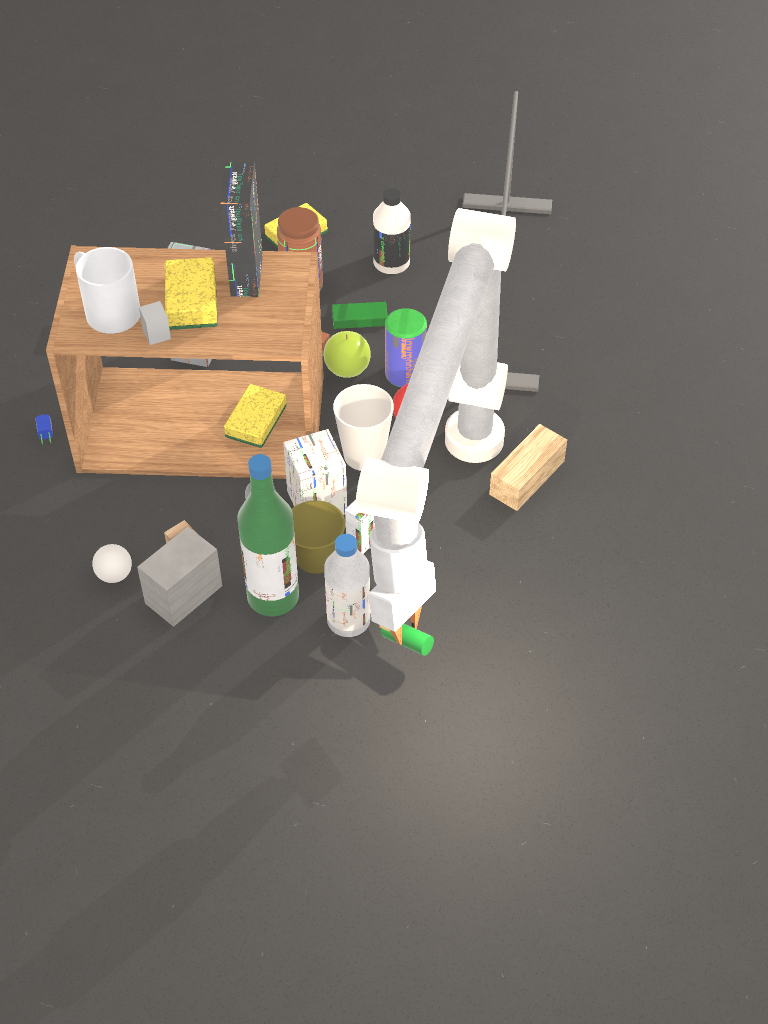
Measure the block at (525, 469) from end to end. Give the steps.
Physical size ≈ 13.7 cm
Endpoints: (498, 498), (558, 435)
Size in pixels = √((558 − 498)² + (498 − 435)²) = 87 px
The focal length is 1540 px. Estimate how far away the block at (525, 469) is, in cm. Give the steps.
Distance from the camera = focal length × physical size ÷ size in pixels = 1540 × 13.7 ÷ 87 = 242.5 cm
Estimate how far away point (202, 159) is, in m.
2.86
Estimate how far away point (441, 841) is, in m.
2.00
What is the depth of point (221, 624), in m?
2.22
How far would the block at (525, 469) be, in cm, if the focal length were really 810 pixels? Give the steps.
Distance from the camera = focal length × physical size ÷ size in pixels = 810 × 13.7 ÷ 87 = 127.6 cm
